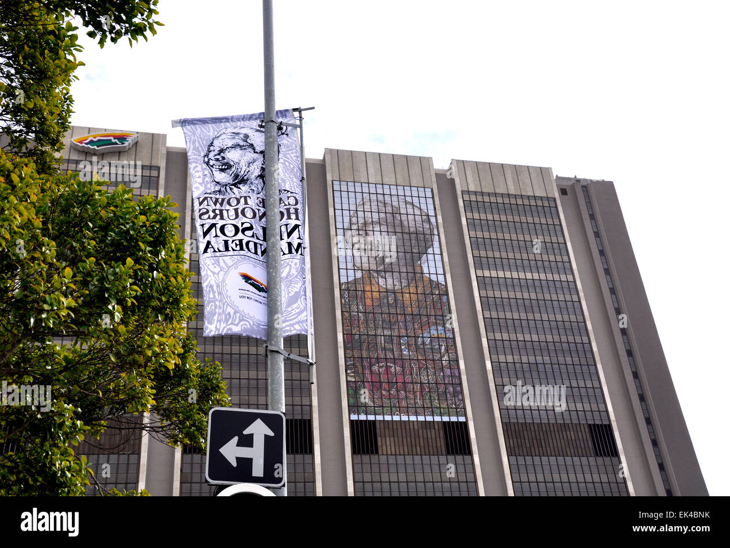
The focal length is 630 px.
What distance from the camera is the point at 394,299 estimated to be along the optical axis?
68.2m

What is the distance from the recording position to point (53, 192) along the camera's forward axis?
1205 cm

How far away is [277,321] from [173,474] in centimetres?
5124

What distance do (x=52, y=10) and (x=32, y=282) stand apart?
423 cm

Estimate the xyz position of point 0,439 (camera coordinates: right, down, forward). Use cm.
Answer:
(-702, 318, 1208)

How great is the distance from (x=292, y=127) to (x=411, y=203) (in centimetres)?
6297

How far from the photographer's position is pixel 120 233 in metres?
12.3

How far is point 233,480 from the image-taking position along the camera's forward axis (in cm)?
635

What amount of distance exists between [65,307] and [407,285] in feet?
197

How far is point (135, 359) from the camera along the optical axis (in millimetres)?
12666

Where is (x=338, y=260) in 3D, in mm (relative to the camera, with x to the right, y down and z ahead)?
(-2898, -1453, 68689)

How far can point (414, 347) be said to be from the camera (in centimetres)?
6600

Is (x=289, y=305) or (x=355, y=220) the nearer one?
(x=289, y=305)

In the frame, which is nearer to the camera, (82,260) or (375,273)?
(82,260)

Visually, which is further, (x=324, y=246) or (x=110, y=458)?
(x=324, y=246)

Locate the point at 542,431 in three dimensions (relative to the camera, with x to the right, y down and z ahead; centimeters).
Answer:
(1837, 1628, 6481)

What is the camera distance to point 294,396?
201ft

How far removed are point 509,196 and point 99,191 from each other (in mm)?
70486

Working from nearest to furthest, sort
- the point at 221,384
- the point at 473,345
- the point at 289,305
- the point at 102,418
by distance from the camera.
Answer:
the point at 289,305 → the point at 102,418 → the point at 221,384 → the point at 473,345

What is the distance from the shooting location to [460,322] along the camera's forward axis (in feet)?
229

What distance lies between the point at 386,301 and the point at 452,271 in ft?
31.0

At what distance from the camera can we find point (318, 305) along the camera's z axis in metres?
66.1

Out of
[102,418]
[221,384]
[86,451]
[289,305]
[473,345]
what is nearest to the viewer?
[289,305]
